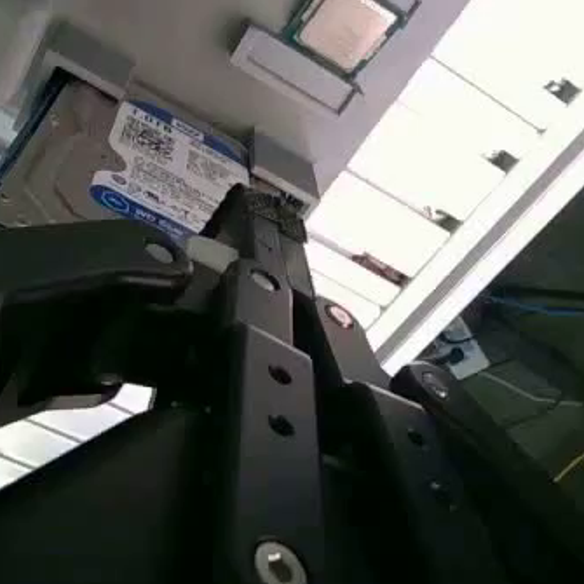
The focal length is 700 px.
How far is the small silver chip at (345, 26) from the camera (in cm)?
29.2
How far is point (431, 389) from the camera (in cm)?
11.3
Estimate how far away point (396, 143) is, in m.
0.33
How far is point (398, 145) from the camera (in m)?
0.33
